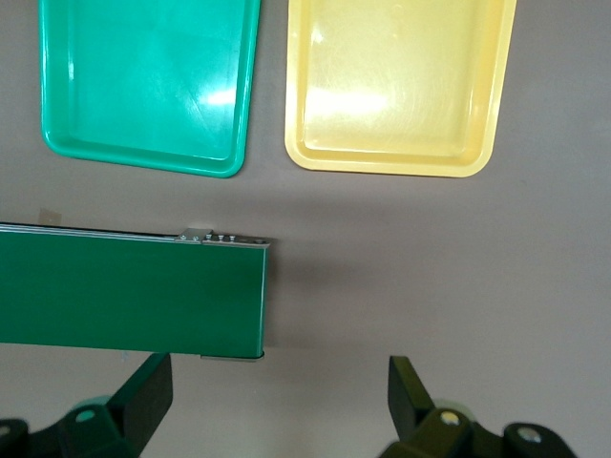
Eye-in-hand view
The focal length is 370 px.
depth at the surface at (448,108) = 0.480 metres
the surface at (171,55) z-depth = 0.461 metres
nearer the camera, the surface at (240,396) or the surface at (557,112) = the surface at (557,112)
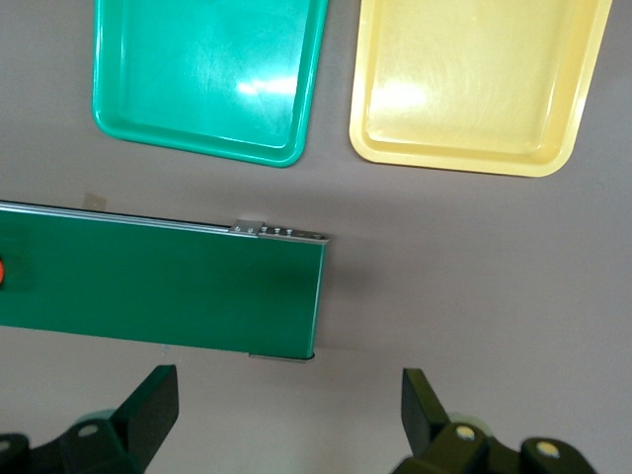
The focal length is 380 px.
depth at the surface at (497,405) = 0.569 metres
the surface at (22,52) z-depth = 0.453 metres
